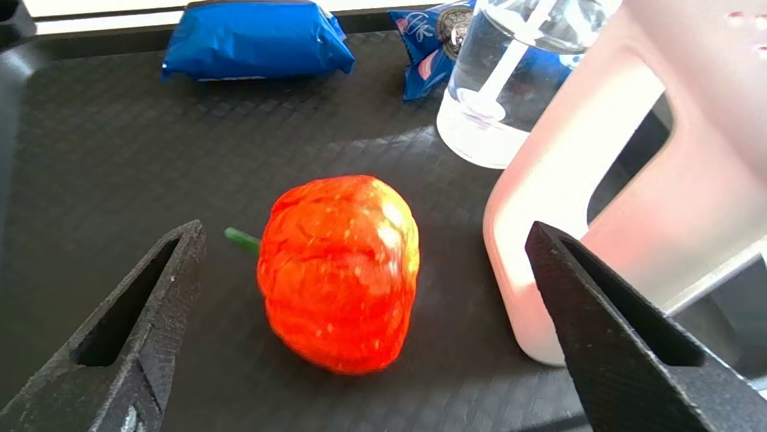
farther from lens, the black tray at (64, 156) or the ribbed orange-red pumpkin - The black tray.
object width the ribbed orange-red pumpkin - 0.060 metres.
